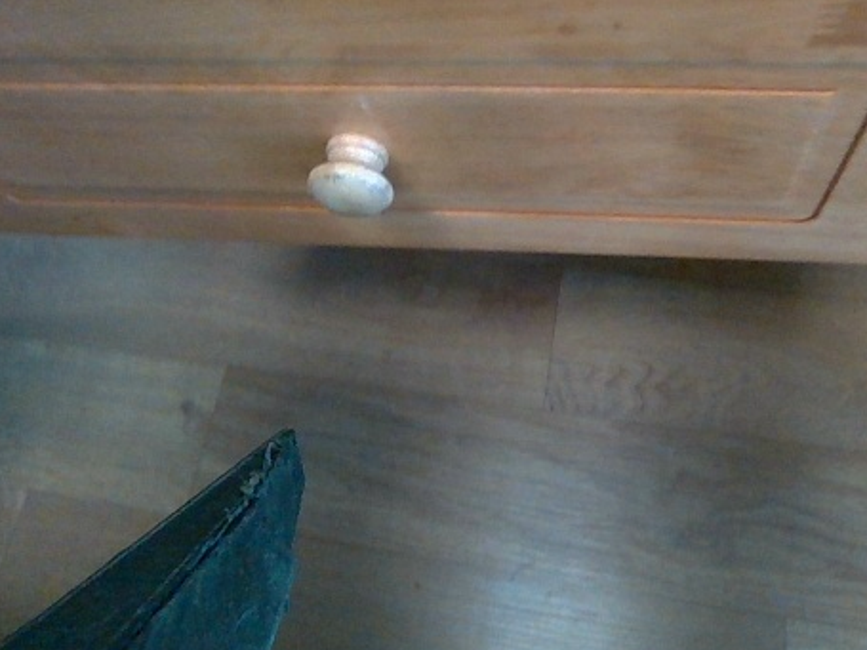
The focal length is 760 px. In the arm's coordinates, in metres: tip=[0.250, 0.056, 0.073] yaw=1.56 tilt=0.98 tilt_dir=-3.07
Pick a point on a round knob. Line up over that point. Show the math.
Round knob: at (349, 183)
Where the gripper would land: (617, 603)
Offset right in the image ~ -0.072 m
Offset up in the image ~ 0.095 m
Image right, in the arm's axes = (cos(yaw), sin(yaw)) = (cos(1.56), sin(1.56)) = (0.011, 1.000)
Image up, in the arm's axes = (-sin(yaw), cos(yaw)) = (-1.000, 0.011)
Move = offset right * image right + offset up * image up = -0.072 * (0.011, 1.000) + 0.095 * (-1.000, 0.011) = (-0.096, -0.071) m
New position = tip + move = (0.250, 0.056) + (-0.096, -0.071) = (0.154, -0.015) m
Distance to move = sqrt((-0.096)**2 + (-0.071)**2) = 0.119 m
Lined up before the move (within 0.02 m)? 0.119 >= 0.02, so no
